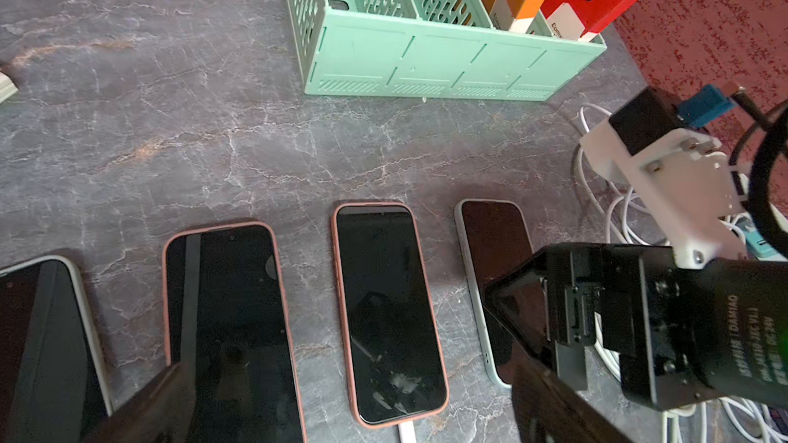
**Question:** Are the gripper fingertips closer than 0.3 meters to the salmon-cased phone at (235,331)? (Y/N)
**Answer:** Y

